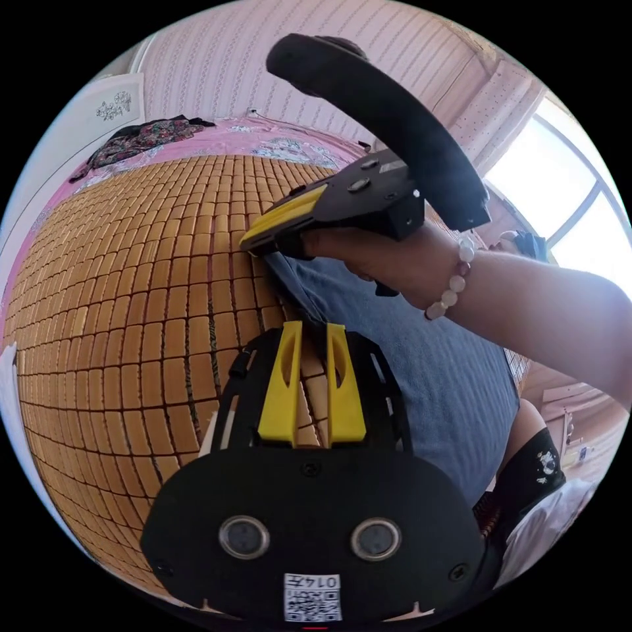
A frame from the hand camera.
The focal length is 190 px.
(1) Which one is less deep in the scene, the point at 335,274 or the point at 203,289?
Solution: point at 203,289
(2) Work out how far the point at 402,351 is from the point at 463,366. In centimetres, please. Number only.
Solution: 17.2
(3) please estimate depth for the point at 463,366
In centimetres, please. Number only.
Solution: 29.6
(4) depth from camera for the point at 324,292
In centimetres, please. Number only.
Solution: 25.1
(5) Which of the point at 219,183 and the point at 324,401 is at the front, depth-wise?
Solution: point at 324,401
